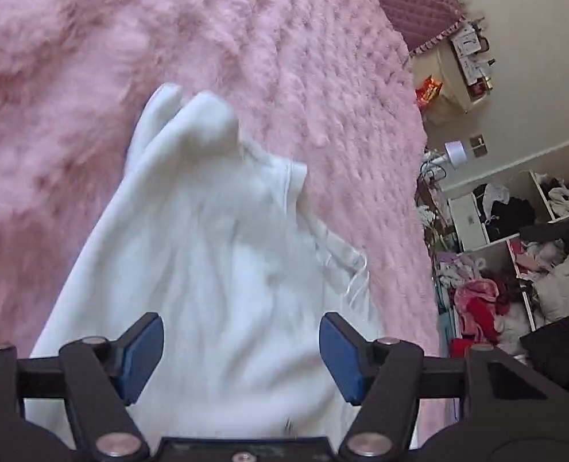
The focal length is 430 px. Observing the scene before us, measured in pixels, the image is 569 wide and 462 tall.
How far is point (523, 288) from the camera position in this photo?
2.11m

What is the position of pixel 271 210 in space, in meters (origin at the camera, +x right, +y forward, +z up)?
(-0.010, 0.336, 0.016)

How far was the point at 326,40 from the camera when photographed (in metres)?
0.90

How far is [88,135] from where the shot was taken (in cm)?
20.2

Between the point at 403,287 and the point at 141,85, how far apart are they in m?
0.56

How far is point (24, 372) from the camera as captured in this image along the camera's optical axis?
3.23 inches

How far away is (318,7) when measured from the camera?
100.8 cm

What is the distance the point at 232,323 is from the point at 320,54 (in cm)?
65.8

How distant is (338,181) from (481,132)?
7.319 feet

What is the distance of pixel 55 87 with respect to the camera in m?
0.19

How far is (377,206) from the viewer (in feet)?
2.35

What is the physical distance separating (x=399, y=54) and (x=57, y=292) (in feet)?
5.22

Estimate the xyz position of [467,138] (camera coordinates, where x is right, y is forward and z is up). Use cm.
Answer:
(113.0, 241.8, 55.4)

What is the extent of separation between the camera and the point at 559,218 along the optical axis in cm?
223.8

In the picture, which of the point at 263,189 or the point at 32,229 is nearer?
the point at 32,229

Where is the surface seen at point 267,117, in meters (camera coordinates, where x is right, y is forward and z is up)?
(-0.016, 0.408, 0.111)

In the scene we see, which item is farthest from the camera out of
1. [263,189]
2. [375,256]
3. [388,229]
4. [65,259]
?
[388,229]

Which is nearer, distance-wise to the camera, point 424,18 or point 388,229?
point 388,229

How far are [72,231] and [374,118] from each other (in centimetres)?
102.7

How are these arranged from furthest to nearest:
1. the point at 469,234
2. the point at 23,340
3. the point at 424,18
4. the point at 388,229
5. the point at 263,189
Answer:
the point at 469,234 > the point at 424,18 > the point at 388,229 > the point at 263,189 > the point at 23,340

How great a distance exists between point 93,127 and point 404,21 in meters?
1.81

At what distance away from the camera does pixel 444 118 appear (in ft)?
6.64

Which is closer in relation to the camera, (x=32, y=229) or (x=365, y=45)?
(x=32, y=229)
